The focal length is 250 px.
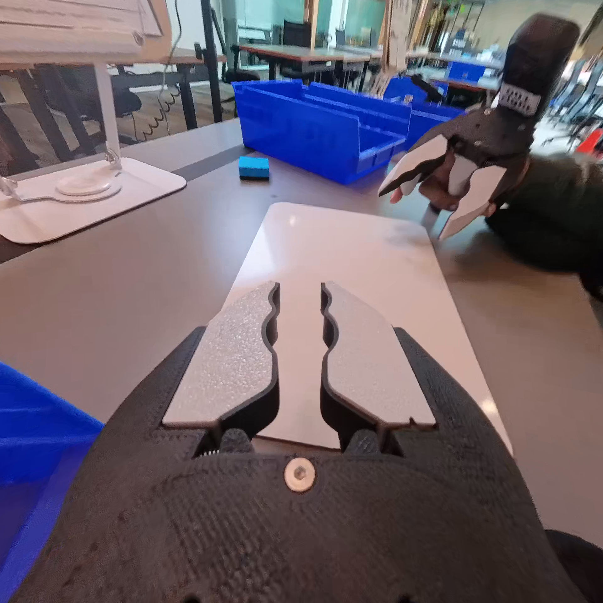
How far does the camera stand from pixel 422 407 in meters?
0.067

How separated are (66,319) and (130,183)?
25.9 cm

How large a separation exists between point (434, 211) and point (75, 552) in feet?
1.615

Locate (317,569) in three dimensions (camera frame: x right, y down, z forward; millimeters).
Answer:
(2, 41, 39)

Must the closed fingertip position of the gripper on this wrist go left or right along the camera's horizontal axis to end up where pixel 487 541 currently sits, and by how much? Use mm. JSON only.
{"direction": "right", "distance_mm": 31}

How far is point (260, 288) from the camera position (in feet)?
0.387

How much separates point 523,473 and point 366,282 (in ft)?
0.620

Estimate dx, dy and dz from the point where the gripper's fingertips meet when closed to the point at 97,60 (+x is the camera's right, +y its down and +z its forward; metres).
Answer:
(-0.221, -0.253, 0.131)

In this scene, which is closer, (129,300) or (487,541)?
(487,541)

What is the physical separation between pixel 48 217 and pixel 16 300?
139 mm

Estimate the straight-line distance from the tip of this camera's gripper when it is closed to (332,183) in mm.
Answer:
376

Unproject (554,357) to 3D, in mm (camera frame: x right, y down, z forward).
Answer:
(233, 51, 233)

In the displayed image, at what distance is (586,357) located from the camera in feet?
0.773

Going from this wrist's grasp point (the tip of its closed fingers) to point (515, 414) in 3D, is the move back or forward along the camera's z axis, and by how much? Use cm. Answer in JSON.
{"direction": "forward", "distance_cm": 4.7}

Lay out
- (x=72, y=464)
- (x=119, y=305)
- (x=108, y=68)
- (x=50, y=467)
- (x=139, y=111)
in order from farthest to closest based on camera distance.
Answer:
1. (x=139, y=111)
2. (x=108, y=68)
3. (x=119, y=305)
4. (x=50, y=467)
5. (x=72, y=464)

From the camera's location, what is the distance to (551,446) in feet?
0.584

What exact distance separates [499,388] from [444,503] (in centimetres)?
21.1

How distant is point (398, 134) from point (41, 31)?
0.530 metres

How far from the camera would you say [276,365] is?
0.258 ft

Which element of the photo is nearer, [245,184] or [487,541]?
[487,541]

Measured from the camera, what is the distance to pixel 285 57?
2569 millimetres

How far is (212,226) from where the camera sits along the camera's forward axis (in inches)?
12.86

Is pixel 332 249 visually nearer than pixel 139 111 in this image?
Yes

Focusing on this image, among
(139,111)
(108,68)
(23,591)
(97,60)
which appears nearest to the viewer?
(23,591)

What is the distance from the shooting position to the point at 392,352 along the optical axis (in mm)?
84

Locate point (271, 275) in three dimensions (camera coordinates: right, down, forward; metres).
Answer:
(-0.032, -0.028, 0.272)

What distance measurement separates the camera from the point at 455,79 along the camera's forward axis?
7.276 ft
